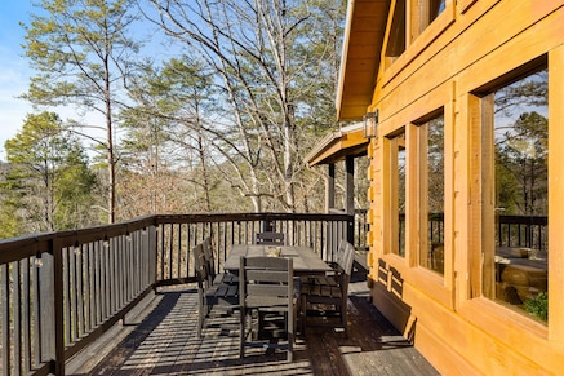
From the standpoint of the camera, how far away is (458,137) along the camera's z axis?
10.6 ft

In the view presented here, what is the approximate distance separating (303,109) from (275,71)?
5.16 feet

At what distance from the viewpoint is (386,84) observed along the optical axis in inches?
207

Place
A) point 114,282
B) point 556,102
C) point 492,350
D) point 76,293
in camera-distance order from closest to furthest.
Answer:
point 556,102 < point 492,350 < point 76,293 < point 114,282

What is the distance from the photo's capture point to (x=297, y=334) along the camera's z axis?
4.25m

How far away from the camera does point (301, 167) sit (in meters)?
13.4

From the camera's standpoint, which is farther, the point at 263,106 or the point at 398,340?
the point at 263,106

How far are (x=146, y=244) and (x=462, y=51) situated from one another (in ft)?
13.0

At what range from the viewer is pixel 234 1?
13.4 metres

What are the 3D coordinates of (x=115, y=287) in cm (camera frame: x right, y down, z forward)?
(-161, 96, 408)

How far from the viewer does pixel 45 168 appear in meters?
20.8

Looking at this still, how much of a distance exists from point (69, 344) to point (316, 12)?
12280mm

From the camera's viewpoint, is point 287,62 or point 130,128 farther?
point 130,128

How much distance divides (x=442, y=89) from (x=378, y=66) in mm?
2292

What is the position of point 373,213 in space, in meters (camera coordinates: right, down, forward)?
(1.18, 0.34, 5.67)

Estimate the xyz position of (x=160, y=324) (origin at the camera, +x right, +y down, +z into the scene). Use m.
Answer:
(-1.29, 1.45, 4.50)

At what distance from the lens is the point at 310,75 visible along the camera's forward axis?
14.0 meters

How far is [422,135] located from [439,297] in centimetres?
152

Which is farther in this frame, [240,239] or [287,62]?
[287,62]

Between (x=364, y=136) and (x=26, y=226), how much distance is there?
19.7 m

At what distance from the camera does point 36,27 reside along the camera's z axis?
50.8 ft

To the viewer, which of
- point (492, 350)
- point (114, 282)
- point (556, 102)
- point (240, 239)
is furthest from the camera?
point (240, 239)

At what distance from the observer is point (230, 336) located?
4.18m
